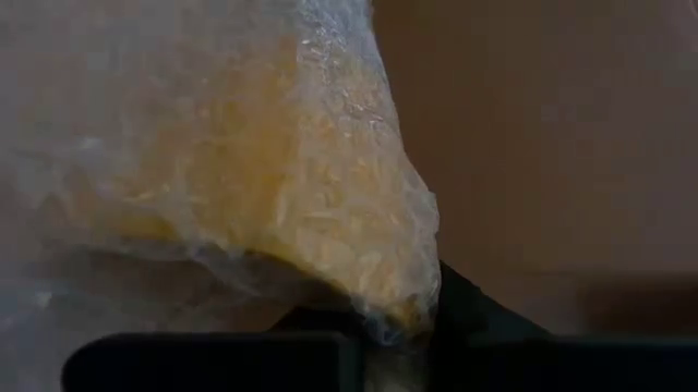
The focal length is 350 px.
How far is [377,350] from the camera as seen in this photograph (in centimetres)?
7.0

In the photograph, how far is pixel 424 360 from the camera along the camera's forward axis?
0.074 m

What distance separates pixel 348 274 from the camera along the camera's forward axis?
0.236ft

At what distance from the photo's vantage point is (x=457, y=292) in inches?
2.83

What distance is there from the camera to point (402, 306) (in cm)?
7.1

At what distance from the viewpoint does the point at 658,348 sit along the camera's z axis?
3.4 cm

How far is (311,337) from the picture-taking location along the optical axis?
0.112ft

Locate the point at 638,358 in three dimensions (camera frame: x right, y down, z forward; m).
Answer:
(0.029, 0.016, 0.035)

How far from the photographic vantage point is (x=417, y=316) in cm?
7.1

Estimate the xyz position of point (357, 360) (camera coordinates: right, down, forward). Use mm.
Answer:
(1, 16, 34)

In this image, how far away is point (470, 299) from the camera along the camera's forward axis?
0.069m
